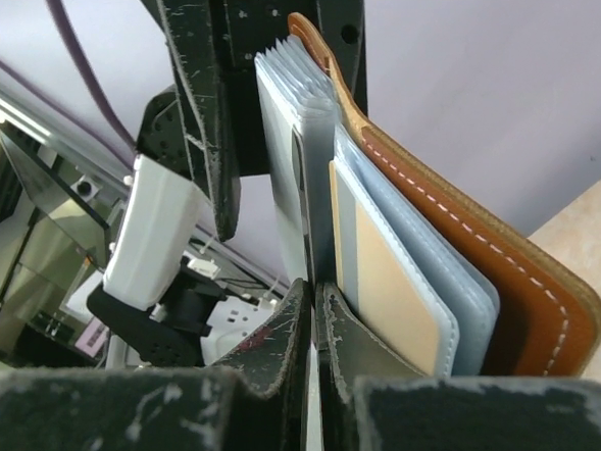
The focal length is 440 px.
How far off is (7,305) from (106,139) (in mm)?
4624

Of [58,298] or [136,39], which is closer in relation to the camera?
[136,39]

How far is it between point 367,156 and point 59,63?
74.6cm

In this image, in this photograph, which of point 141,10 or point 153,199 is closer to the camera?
point 153,199

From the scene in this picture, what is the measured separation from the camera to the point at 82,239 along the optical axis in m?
0.780

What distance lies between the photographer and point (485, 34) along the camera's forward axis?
0.541m

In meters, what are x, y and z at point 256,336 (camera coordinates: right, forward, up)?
(-0.009, 0.094, -0.023)

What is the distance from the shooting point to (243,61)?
0.667 ft

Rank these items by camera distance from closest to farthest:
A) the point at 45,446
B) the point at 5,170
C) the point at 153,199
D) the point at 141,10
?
the point at 45,446
the point at 153,199
the point at 141,10
the point at 5,170

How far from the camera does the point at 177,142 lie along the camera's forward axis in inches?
12.39

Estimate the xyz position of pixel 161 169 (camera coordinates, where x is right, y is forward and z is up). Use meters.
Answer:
(-0.104, 0.338, 0.042)

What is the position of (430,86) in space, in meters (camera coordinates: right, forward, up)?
(0.177, 0.590, 0.190)

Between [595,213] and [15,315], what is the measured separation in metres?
5.168

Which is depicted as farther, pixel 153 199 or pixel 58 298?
pixel 58 298

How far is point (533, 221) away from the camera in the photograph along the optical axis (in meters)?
0.656

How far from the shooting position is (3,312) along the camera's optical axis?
4505 millimetres

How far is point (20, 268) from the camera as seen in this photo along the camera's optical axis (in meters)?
4.419

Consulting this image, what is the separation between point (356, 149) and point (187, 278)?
0.415 metres

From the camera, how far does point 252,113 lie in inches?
8.29

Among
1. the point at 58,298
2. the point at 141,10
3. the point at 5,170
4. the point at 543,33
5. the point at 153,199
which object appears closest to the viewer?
the point at 153,199

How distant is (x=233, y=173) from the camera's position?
0.650 feet

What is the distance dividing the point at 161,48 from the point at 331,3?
0.538 m

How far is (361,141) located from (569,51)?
1.853 ft
